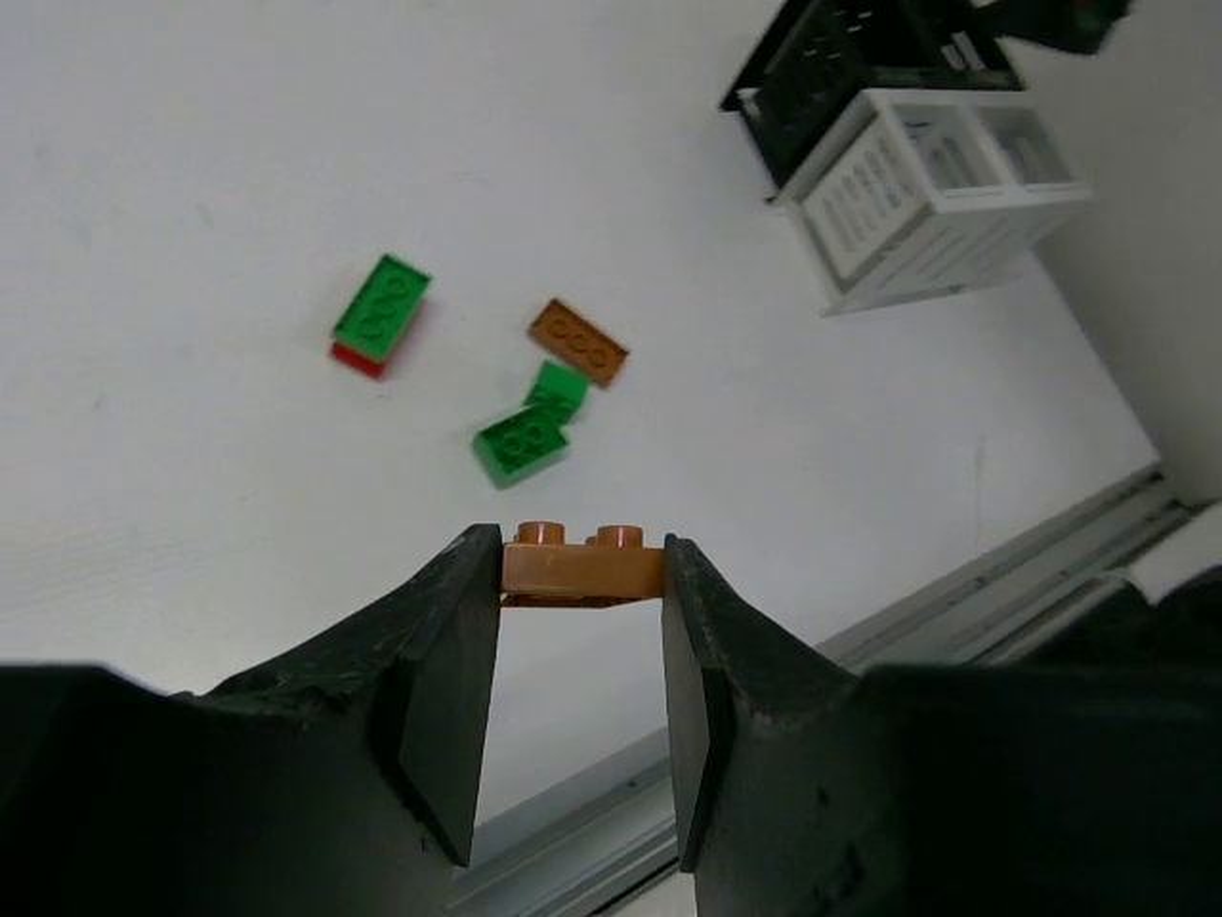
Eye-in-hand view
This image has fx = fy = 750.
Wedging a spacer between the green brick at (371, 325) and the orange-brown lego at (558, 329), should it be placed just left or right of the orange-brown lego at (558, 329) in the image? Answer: left
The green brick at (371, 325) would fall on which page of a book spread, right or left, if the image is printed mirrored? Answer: right
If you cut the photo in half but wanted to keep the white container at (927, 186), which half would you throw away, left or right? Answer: left
